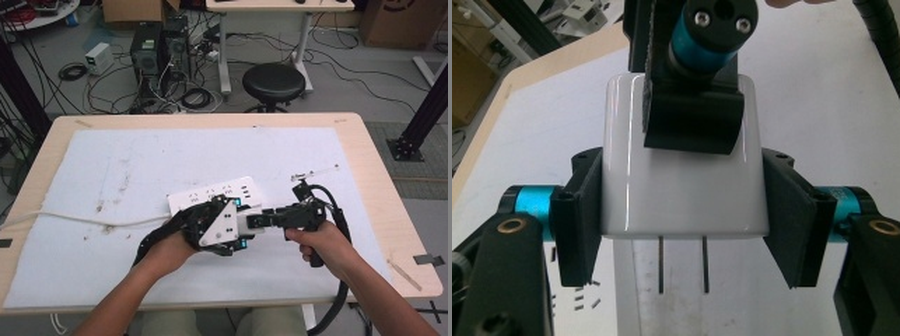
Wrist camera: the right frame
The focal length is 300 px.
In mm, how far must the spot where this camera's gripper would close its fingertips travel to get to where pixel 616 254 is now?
133

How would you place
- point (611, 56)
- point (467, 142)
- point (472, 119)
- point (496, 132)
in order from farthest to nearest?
point (472, 119), point (467, 142), point (496, 132), point (611, 56)

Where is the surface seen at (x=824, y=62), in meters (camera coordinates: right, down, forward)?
(0.126, -0.090, 0.268)

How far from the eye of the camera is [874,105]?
23.0cm

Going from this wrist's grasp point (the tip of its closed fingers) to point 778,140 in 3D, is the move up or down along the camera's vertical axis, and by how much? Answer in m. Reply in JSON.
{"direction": "up", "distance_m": 0.023}

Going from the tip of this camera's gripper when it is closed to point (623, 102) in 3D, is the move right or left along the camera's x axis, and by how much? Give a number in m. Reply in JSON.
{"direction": "left", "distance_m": 0.018}

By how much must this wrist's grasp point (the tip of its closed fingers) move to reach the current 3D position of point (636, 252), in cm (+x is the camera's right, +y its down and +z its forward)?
(-3.4, 6.7, 13.3)

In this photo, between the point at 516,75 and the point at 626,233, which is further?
the point at 516,75

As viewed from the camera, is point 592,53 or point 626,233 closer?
point 626,233

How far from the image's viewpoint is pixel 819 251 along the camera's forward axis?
0.258 ft

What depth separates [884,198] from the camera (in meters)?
0.195

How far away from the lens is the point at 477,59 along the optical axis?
7.747 feet

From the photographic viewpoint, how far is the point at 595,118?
0.365 m

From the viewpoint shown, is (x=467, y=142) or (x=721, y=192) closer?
(x=721, y=192)

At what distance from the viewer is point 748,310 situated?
7.54 inches

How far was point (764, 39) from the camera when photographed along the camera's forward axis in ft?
1.029

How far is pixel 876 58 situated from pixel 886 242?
0.781 ft

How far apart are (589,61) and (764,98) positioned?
0.984 ft

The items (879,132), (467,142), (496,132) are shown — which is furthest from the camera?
(467,142)

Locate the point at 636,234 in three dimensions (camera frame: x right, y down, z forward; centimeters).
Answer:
(-1.2, 2.0, 9.0)

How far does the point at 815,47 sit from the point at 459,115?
261.2cm

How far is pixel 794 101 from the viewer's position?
0.853 ft

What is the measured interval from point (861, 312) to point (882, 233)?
0.060ft

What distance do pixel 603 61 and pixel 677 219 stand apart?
0.393 meters

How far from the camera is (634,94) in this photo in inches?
3.82

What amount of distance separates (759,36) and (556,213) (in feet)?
1.018

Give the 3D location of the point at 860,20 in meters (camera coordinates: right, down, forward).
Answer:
(0.160, -0.129, 0.277)
